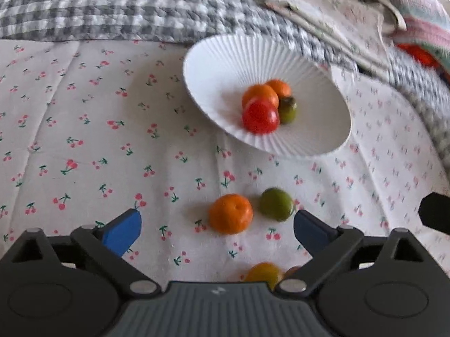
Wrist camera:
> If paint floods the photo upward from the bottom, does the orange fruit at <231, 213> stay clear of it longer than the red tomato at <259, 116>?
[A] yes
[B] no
[B] no
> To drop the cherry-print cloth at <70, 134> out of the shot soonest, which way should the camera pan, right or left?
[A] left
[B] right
[B] right
